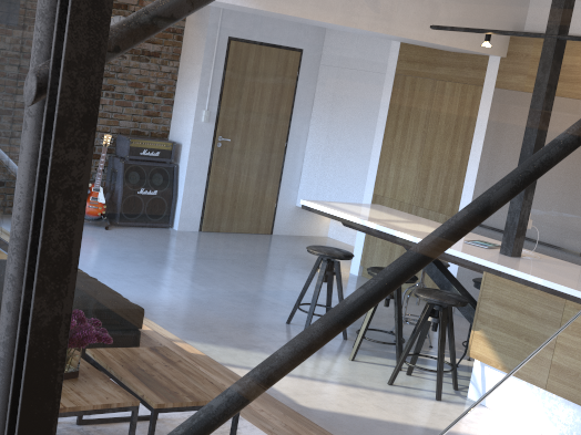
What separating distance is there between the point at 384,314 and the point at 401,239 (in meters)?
0.06

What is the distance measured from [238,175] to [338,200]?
0.10 m

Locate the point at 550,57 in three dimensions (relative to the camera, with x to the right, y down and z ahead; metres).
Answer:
(0.22, -0.14, 0.85)

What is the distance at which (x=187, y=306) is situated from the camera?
687mm

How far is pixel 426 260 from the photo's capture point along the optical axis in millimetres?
820

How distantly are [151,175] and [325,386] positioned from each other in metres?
0.24

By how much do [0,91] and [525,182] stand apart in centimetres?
614

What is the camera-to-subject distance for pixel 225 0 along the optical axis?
65 centimetres

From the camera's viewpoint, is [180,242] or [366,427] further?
[366,427]

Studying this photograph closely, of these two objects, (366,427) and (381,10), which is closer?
(381,10)

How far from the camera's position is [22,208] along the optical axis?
2.09 feet

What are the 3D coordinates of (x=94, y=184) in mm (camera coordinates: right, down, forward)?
(-125, -21, 623)

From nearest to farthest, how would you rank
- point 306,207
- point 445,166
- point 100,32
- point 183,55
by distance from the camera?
point 100,32
point 183,55
point 306,207
point 445,166

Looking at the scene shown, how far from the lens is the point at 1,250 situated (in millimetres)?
6765

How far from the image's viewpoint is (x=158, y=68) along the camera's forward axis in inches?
24.9

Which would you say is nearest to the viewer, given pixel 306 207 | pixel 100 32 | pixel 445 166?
pixel 100 32

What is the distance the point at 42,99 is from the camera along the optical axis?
61cm

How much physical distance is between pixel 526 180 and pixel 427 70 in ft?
0.53

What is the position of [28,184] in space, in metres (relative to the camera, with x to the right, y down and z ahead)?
(-0.17, -0.02, 0.64)

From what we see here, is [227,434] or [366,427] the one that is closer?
[227,434]

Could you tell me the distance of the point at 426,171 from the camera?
797mm

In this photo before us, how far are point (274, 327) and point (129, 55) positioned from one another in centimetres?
24

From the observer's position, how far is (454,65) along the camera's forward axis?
2.59 ft
